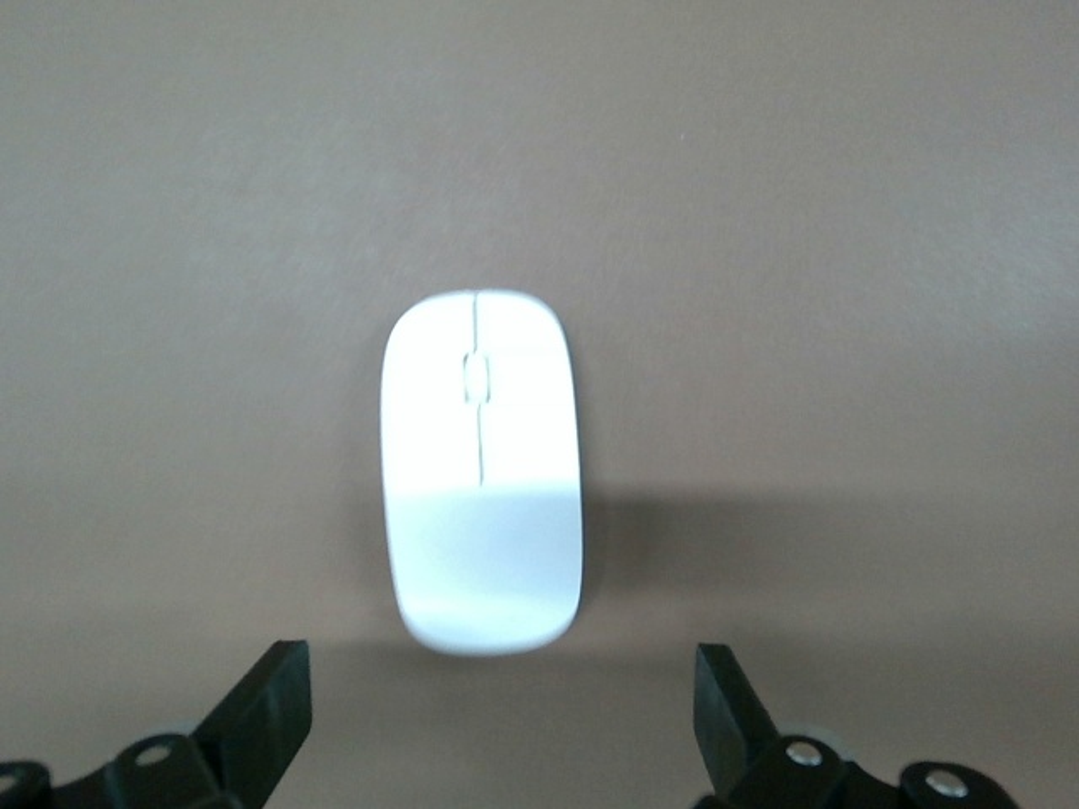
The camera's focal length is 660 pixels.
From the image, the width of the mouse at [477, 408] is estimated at 5.8 cm.
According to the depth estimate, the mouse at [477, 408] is 19.3 cm from the camera.
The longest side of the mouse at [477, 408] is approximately 11.5 cm.
